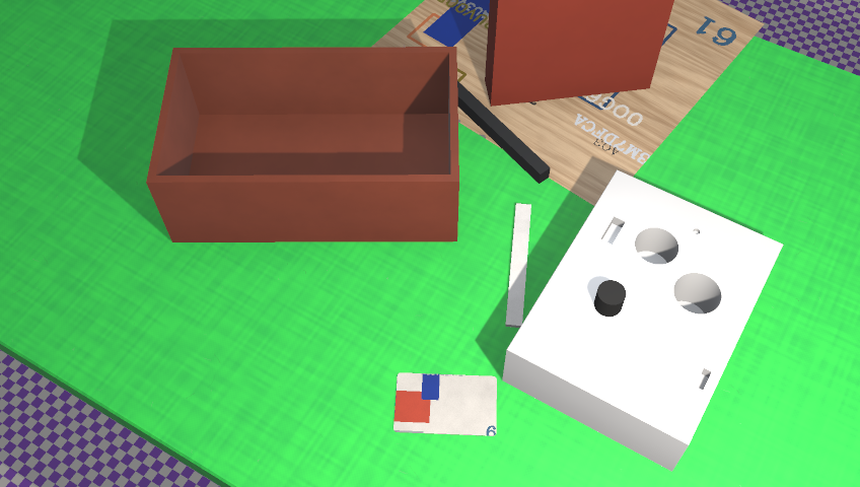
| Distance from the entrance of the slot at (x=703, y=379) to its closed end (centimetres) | 1.0 centimeters |
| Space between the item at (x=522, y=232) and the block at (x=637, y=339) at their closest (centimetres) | 0.9 centimeters |
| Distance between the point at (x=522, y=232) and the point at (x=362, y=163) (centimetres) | 17.3 centimeters |
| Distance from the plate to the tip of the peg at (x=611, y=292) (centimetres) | 2.0 centimeters |
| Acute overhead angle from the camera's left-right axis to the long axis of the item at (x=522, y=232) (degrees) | 83 deg |
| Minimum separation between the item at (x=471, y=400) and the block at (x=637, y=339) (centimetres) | 0.5 centimeters |
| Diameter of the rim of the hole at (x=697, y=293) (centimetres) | 3.9 centimeters |
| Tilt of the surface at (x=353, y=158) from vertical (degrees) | 90 deg |
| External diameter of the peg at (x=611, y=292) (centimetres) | 2.3 centimeters |
